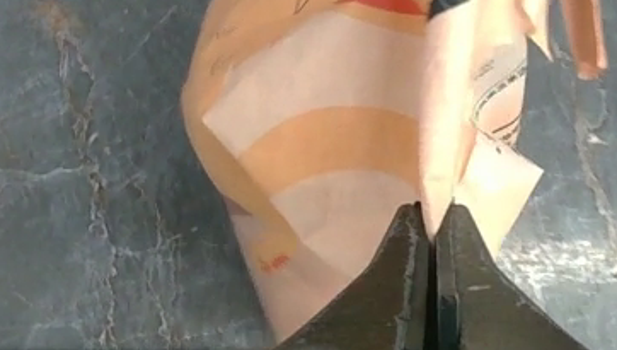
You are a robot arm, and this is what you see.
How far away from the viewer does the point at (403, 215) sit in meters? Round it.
0.13
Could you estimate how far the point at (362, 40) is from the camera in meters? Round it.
0.15
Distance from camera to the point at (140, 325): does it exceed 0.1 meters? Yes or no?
Yes
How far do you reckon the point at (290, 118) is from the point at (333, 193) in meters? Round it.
0.02
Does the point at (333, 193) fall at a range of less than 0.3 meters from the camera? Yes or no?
Yes
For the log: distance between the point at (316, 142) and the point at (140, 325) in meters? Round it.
0.14
